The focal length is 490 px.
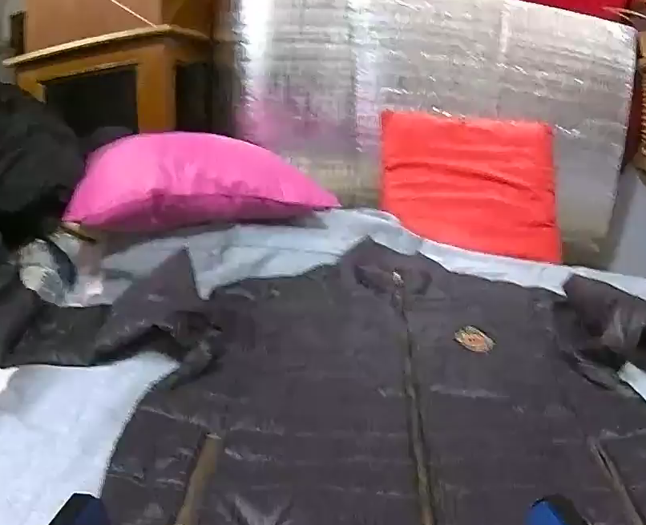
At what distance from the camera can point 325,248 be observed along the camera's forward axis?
2.381ft

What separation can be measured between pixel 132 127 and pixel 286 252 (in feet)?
1.639

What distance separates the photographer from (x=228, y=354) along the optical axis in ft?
1.596

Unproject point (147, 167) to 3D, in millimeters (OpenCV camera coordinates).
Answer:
(-233, -136, 631)

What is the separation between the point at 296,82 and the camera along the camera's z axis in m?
1.072

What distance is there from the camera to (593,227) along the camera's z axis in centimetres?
104.3

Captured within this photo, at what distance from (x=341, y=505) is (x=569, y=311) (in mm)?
412

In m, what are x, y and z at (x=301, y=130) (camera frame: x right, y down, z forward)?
(-0.048, -0.310, 1.119)

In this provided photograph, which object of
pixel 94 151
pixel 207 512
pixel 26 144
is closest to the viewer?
pixel 207 512

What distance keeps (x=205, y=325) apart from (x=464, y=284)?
0.356 meters

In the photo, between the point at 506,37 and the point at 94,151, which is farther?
the point at 506,37

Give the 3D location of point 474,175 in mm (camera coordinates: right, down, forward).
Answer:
(303, -183, 960)

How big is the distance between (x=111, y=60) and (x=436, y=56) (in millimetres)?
679

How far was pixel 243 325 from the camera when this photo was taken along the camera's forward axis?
0.543 m

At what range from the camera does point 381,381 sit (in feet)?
1.479

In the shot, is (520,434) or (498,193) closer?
(520,434)

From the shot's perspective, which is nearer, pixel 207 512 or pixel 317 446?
pixel 207 512

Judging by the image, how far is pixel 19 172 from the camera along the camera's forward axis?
0.579 m

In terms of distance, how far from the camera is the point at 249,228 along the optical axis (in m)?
0.730

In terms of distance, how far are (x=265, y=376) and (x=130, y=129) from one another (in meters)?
0.721

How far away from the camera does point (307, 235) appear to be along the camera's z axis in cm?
74.2

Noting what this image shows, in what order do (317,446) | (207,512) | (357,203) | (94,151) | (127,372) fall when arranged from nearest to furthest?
1. (207,512)
2. (317,446)
3. (127,372)
4. (94,151)
5. (357,203)

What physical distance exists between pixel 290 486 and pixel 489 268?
22.26 inches
